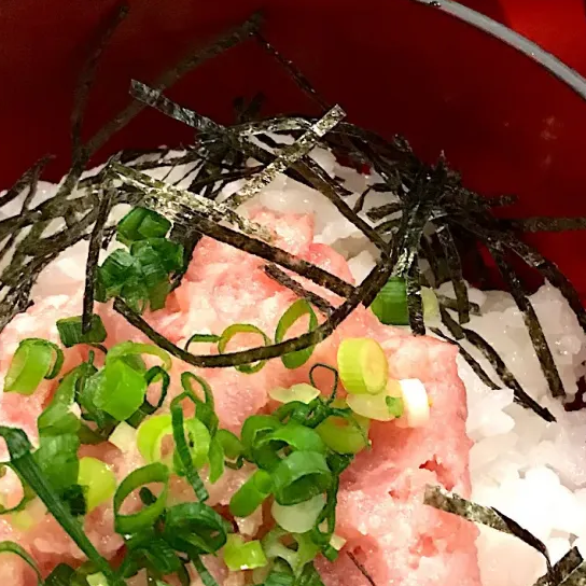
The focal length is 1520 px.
Tip to tip, the chopped green onion seen at (46,491) measures about 2cm.
